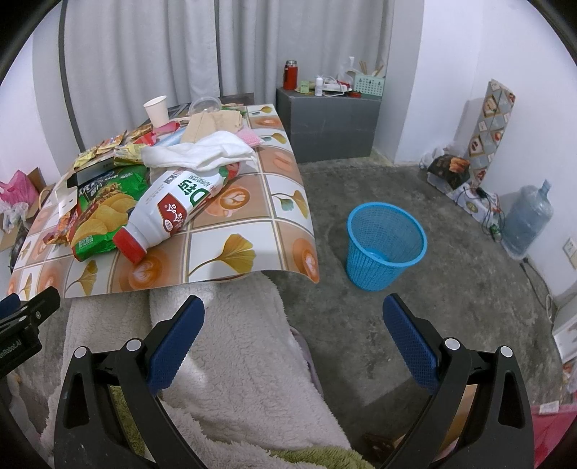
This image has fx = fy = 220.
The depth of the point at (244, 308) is 9 in.
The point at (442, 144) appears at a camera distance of 51 in.
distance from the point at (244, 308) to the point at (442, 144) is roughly 70 in
